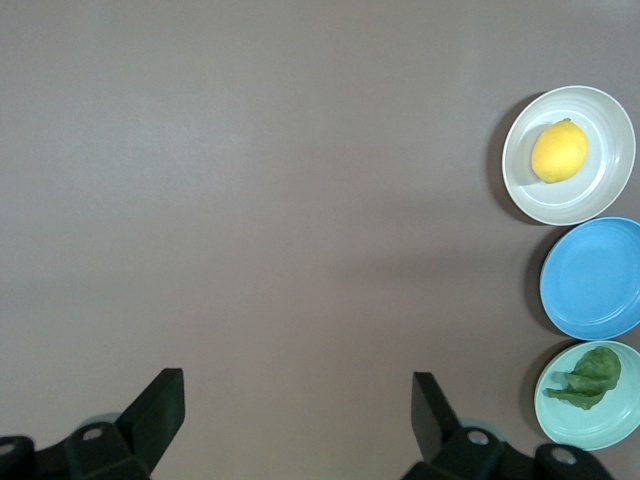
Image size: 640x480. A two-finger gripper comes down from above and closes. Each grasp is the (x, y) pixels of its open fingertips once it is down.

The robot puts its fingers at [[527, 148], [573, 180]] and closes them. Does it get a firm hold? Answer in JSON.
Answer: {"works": true}

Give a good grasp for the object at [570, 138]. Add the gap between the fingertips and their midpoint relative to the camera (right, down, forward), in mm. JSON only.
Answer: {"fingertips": [[544, 123], [563, 183]], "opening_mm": 90, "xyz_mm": [323, -127, 538]}

